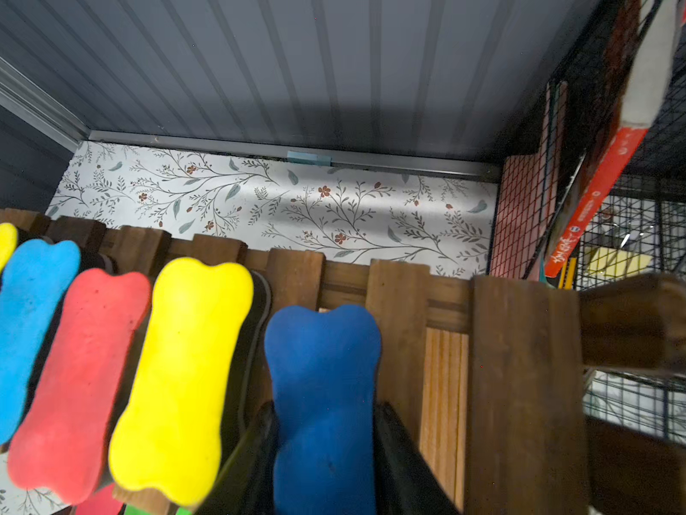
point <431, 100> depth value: 13 inches
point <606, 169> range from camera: 8 inches
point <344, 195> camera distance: 17 inches
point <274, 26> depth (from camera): 11 inches
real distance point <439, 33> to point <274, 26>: 6 inches
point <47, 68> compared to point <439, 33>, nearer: Point <439, 33>
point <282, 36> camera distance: 12 inches
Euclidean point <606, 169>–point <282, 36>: 12 inches
